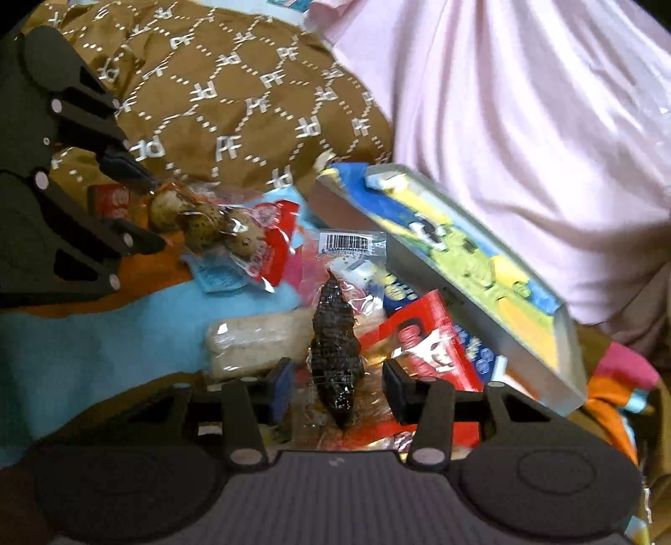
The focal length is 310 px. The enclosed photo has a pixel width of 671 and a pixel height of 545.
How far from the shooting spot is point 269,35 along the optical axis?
34.3 centimetres

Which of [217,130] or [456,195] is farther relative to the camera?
[456,195]

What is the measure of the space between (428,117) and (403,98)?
0.053 m

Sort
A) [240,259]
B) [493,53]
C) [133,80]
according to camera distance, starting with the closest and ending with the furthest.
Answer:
[240,259]
[133,80]
[493,53]

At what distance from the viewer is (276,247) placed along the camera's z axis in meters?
0.194

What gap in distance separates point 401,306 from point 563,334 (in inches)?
11.55

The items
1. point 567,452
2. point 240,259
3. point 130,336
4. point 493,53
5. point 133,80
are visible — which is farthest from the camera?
point 493,53

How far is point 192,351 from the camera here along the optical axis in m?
0.172

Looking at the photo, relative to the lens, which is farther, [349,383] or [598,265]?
[598,265]

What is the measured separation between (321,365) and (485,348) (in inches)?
6.77

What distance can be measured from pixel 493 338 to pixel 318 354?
0.180 m

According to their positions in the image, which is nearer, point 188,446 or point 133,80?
point 188,446

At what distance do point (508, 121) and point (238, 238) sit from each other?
1.593ft

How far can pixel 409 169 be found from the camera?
0.466 m

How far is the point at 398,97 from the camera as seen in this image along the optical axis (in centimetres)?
45.2

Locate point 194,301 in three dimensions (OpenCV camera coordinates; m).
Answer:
(-0.097, 0.007, 0.197)

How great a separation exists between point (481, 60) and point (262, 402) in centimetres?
62.1

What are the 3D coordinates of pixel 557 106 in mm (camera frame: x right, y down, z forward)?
(386, -325, 370)

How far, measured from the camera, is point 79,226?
8.7 centimetres

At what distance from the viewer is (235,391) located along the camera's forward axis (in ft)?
0.282

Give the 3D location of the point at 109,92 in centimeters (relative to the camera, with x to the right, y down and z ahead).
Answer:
(-12.3, -10.7, 10.7)

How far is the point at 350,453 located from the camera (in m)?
0.058

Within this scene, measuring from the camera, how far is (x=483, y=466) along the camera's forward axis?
0.162 ft
